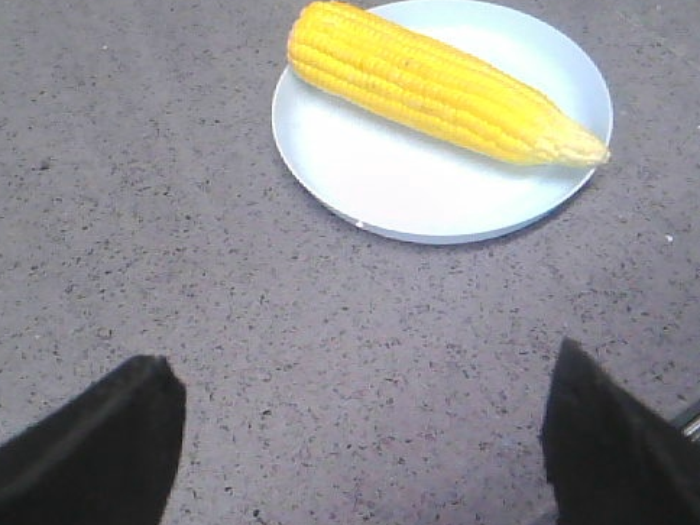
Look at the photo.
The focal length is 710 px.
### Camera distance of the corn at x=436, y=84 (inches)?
13.9 inches.

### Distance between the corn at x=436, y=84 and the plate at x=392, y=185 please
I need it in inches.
I'd say 2.2 inches.

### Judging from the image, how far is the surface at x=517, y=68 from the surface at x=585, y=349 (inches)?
The distance is about 7.2 inches.

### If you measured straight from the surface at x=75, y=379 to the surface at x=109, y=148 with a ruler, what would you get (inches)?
Roughly 5.7 inches.

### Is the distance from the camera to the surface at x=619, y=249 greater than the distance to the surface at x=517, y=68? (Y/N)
N

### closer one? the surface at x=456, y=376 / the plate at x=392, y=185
Should be the surface at x=456, y=376.

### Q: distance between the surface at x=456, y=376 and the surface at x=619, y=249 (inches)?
Just about 4.2 inches.

